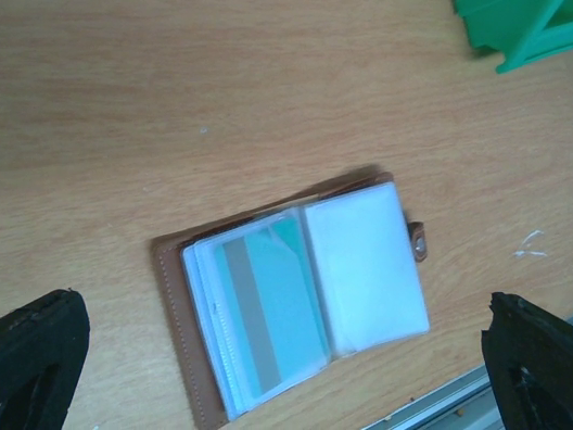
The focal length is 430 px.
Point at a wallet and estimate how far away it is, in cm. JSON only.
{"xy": [269, 294], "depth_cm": 23.0}
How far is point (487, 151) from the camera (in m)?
0.340
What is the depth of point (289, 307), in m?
0.235
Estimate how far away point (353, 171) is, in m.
0.276
